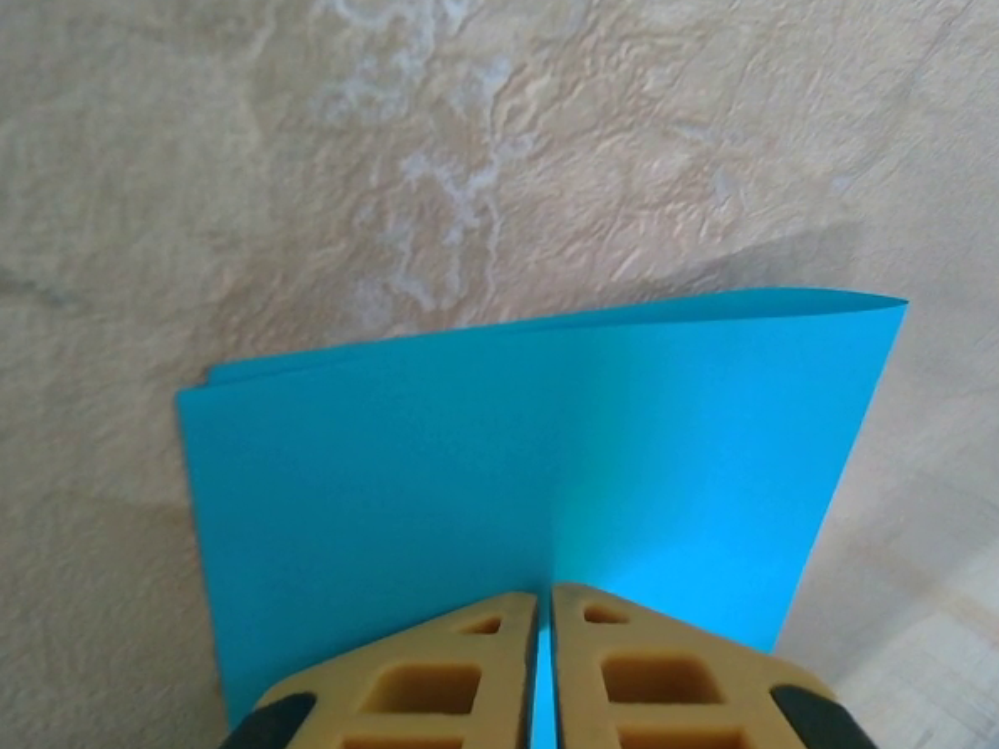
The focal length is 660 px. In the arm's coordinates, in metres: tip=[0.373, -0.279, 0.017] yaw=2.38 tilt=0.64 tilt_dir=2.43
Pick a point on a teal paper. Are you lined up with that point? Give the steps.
Teal paper: at (650, 452)
Spot straight below the gripper: (536, 612)
Gap right in the picture ~ 0.016 m
Gap up in the picture ~ 0.022 m
Picture right, in the arm's axes = (cos(yaw), sin(yaw)) = (cos(2.38), sin(2.38)) = (-0.724, 0.690)
Picture up, in the arm's axes = (-sin(yaw), cos(yaw)) = (-0.690, -0.724)
Move = gap right * picture right + gap up * picture up = 0.016 * (-0.724, 0.690) + 0.022 * (-0.690, -0.724) = (-0.027, -0.005) m
New position = tip + move = (0.373, -0.279) + (-0.027, -0.005) = (0.346, -0.284) m
Distance to move = sqrt((-0.027)**2 + (-0.005)**2) = 0.027 m
Lined up (within 0.02 m)? 0.027 >= 0.02, so no
